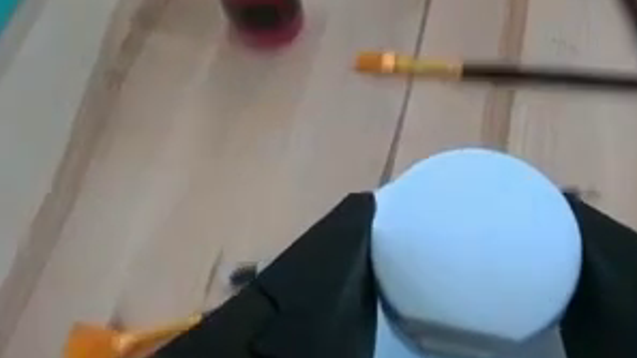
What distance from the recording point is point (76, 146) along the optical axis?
11.66 inches

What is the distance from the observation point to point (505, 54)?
0.291 m

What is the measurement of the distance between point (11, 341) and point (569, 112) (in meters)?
0.227

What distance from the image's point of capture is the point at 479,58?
29.2cm

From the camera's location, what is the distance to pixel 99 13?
0.324 m

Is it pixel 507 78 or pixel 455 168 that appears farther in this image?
pixel 507 78

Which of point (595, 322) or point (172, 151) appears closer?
point (595, 322)

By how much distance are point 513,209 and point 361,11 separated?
0.236 meters

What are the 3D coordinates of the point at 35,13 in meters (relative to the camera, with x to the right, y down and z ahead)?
(-0.129, -0.076, 0.328)

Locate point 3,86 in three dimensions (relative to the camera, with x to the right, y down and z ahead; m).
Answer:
(-0.134, -0.041, 0.313)

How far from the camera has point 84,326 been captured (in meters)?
0.262

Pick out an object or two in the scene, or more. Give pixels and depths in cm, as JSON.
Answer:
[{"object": "white paint bottle", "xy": [475, 292], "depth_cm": 8.3}]

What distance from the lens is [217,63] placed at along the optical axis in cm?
30.6

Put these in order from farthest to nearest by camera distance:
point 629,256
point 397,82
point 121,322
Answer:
point 397,82
point 121,322
point 629,256

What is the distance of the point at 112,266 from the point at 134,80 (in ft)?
0.271

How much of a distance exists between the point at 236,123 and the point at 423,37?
8.9 centimetres

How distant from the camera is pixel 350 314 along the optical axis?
79 millimetres

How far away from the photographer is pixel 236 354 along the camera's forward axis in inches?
2.50
